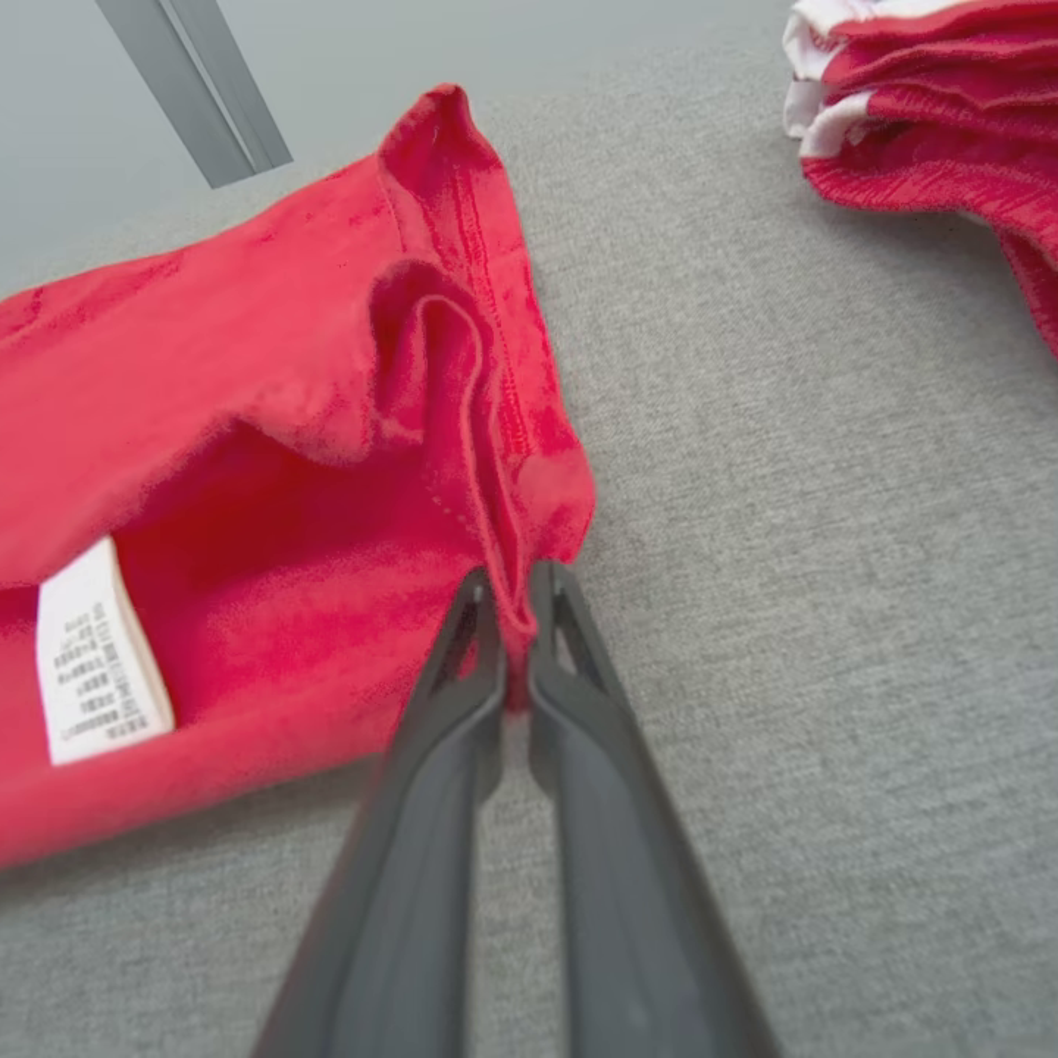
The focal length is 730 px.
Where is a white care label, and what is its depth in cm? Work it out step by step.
Location: (100, 681)
Endpoints: (37, 668), (142, 633)
Size in the image = sqrt((142 - 37)^2 + (668 - 633)^2) = 111 px
Physical size ≈ 1.9 cm
Distance = focal length * physical size / size in the image = 730 * 1.9 / 111 = 12.5 cm
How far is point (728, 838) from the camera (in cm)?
11.5
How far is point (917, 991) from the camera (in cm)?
10.0
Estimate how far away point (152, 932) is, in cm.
12.9
